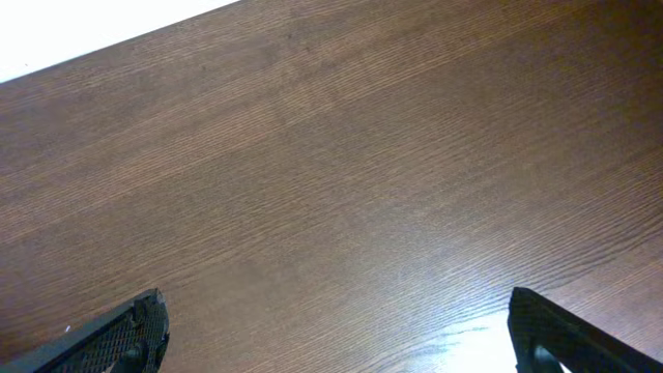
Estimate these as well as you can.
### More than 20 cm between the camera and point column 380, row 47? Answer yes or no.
yes

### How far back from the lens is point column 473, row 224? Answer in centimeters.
36

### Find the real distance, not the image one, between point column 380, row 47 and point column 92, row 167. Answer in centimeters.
32

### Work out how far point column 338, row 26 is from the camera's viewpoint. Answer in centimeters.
37

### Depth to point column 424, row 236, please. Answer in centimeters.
35

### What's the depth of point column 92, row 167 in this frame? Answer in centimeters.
33

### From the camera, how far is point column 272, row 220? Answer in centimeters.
34

